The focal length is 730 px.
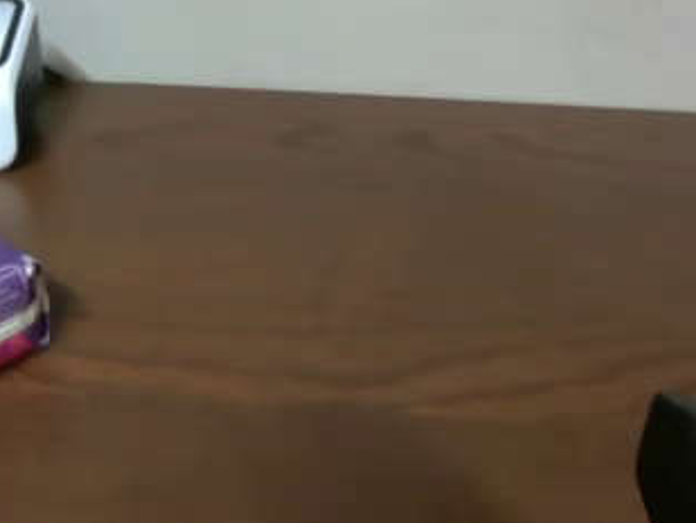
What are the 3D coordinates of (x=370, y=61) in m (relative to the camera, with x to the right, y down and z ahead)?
(0.018, -0.167, 0.606)

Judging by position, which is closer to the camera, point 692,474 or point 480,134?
point 692,474

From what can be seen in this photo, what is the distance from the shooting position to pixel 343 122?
56.9cm

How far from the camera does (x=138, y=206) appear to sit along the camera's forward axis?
0.443m

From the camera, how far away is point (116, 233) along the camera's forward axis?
1.362 ft

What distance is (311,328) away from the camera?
1.206 ft

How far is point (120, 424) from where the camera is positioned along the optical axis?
30.4 cm

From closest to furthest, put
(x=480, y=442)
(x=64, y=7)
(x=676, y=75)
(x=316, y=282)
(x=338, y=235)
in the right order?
(x=480, y=442)
(x=316, y=282)
(x=338, y=235)
(x=64, y=7)
(x=676, y=75)

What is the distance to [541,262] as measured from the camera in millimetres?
436

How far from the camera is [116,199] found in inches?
17.52

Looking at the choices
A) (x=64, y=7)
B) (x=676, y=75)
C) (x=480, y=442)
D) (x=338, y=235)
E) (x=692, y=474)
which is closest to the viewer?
(x=692, y=474)

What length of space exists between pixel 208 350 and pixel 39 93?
295 millimetres

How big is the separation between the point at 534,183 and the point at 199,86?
0.926 ft

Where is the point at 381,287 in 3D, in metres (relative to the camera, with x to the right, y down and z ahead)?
(0.017, 0.013, 0.401)

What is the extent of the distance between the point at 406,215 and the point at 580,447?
0.603ft

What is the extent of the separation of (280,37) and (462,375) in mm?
350

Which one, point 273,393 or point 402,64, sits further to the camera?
point 402,64

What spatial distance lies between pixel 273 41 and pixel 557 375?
0.362 m

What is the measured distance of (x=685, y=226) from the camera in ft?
1.597

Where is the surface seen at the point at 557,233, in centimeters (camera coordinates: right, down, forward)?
(12.6, -1.8, 46.3)

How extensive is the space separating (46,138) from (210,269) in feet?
0.658

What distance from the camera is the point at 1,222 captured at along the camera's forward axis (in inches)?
16.30

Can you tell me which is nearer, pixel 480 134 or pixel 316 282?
pixel 316 282
